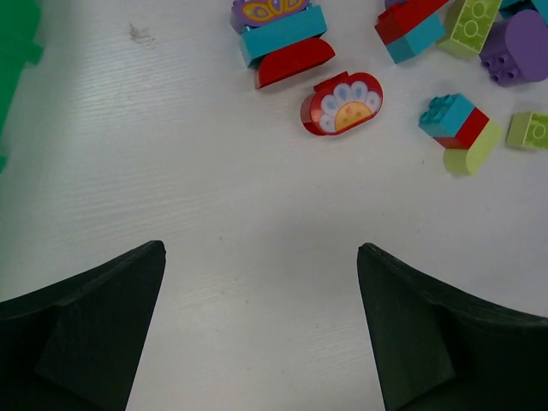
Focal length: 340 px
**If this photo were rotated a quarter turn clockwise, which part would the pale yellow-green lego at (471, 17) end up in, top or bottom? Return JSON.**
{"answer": "bottom"}

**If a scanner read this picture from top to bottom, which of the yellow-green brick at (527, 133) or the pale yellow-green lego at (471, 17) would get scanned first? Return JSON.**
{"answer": "the pale yellow-green lego"}

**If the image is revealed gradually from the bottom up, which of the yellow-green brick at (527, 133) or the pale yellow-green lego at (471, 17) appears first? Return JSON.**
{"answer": "the yellow-green brick"}

